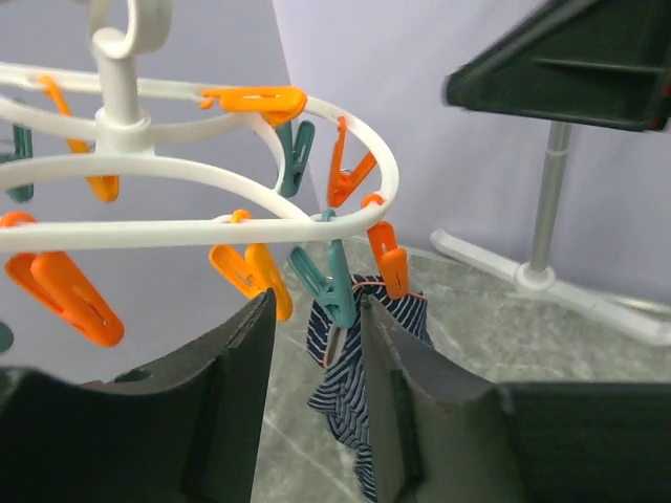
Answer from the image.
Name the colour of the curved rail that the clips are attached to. The curved rail is white.
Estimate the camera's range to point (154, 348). The camera is 560 millimeters from point (154, 348).
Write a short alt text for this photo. A gripper reaches towards a teal peg on a white hanging rack with orange and teal pegs.
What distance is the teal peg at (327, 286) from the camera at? Roughly 241 millimeters from the viewpoint.
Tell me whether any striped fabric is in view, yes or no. Yes, there is striped fabric.
